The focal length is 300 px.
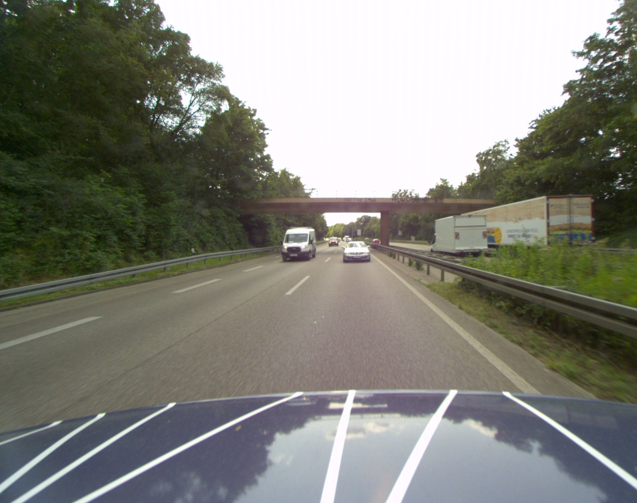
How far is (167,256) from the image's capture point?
19942mm

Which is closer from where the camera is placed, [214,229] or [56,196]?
[56,196]

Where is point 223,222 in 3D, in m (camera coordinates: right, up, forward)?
(-8.20, 2.66, 27.89)

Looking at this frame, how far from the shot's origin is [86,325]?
7.04 metres

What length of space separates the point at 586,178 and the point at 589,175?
1.05 feet

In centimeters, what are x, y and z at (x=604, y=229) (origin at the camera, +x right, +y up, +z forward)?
(1432, 107, 1334)

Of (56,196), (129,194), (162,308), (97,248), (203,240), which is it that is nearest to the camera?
(162,308)

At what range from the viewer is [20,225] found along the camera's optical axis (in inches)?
499

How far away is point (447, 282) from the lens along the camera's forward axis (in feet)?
35.0

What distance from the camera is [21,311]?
8731 mm

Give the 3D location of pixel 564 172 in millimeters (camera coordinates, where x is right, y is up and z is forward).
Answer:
(19489, 6251, 21338)

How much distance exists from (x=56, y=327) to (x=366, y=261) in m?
16.2

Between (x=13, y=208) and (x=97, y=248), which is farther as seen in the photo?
(x=97, y=248)

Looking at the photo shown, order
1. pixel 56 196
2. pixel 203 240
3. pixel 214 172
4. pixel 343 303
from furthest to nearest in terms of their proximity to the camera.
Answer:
pixel 214 172 > pixel 203 240 > pixel 56 196 > pixel 343 303

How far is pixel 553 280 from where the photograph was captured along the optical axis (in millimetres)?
4931

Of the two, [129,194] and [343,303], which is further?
[129,194]

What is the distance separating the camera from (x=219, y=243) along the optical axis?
27.3m

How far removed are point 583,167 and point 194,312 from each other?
91.5 ft

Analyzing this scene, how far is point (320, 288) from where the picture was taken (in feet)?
33.1

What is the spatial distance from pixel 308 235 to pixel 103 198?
1230 cm

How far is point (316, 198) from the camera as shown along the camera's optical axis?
33434mm

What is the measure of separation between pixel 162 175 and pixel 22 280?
10991 millimetres

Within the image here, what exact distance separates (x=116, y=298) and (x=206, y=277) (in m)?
4.48
